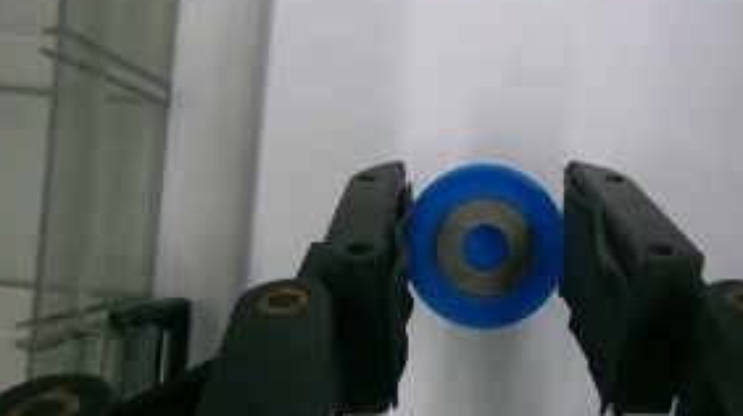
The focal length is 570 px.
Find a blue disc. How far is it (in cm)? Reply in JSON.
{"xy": [483, 227], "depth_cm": 9.3}
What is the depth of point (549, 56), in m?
0.134
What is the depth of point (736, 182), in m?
0.134
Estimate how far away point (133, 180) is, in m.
0.119
